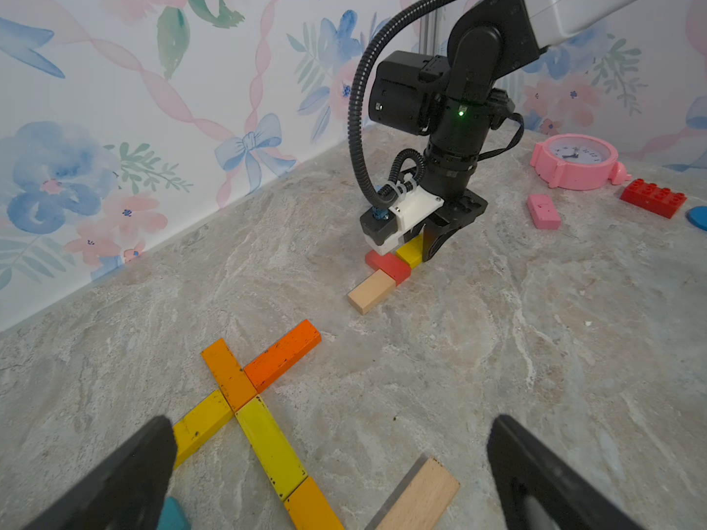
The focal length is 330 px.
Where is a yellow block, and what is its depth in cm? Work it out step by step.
Location: (276, 455)
Opposite edges: (246, 403), (295, 488)
Size in pixels = sqrt((295 - 246)^2 + (488 - 403)^2) = 98 px
True size ≈ 8.7 cm
Depth = focal length * true size / size in pixels = 330 * 8.7 / 98 = 29.3 cm
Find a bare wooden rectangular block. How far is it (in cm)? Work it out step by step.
Location: (374, 290)
Opposite edges: (353, 306), (390, 277)
Size in pixels = sqrt((390 - 353)^2 + (306 - 277)^2) = 47 px
True size ≈ 6.1 cm
Depth = focal length * true size / size in pixels = 330 * 6.1 / 47 = 42.8 cm
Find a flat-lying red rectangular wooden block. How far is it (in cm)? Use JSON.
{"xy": [270, 365], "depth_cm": 36.3}
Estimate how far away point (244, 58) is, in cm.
55.4
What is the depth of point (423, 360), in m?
0.36
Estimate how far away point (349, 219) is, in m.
0.55
